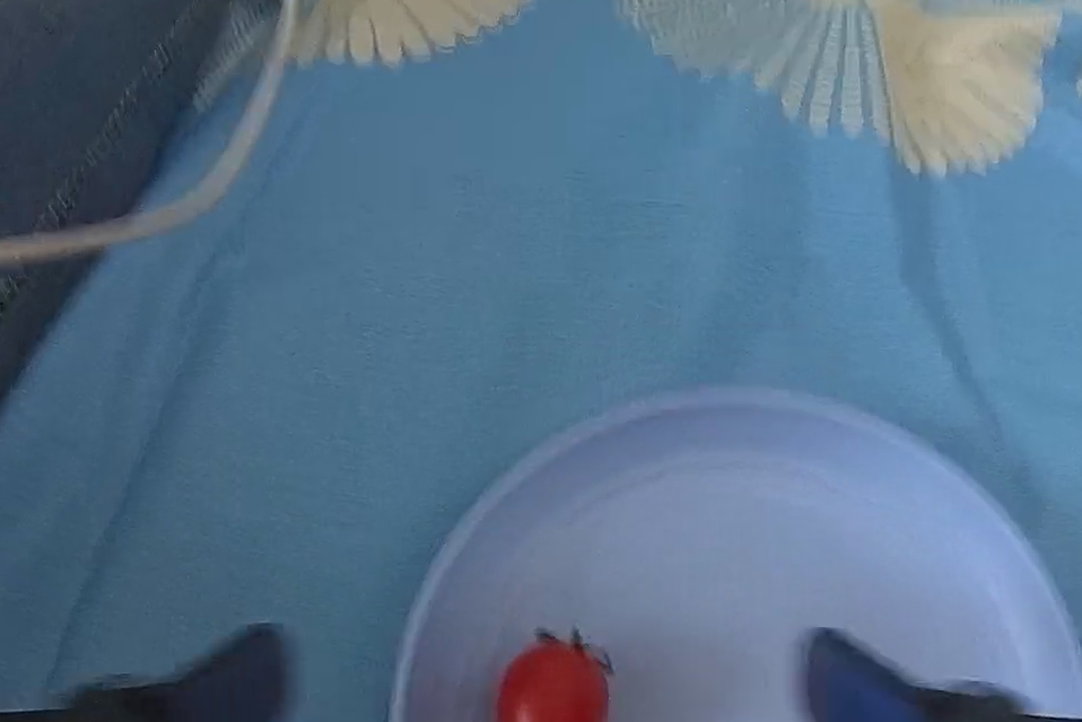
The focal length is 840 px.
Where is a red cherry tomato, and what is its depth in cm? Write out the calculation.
Pixel: (557, 690)
Edges: (496, 703), (608, 703)
Apparent span = 608 − 496 = 112 px
Physical span ≈ 2.7 cm
Distance from the camera = focal length × physical span ÷ apparent span = 840 × 2.7 ÷ 112 = 20.2 cm
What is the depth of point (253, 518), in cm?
23.5
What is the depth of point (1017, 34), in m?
0.366
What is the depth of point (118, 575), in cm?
22.2
